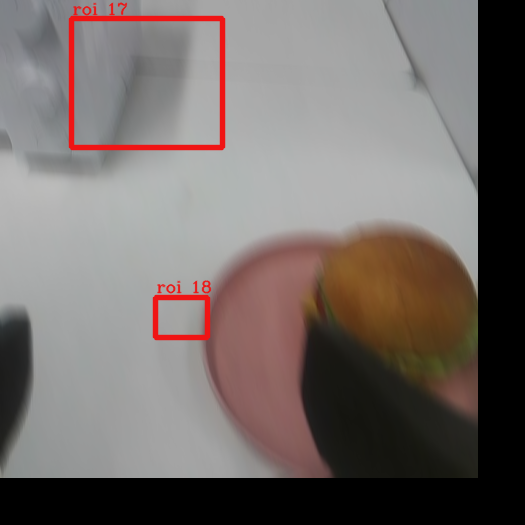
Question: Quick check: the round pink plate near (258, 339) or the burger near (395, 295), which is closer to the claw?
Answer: I'd say the burger.

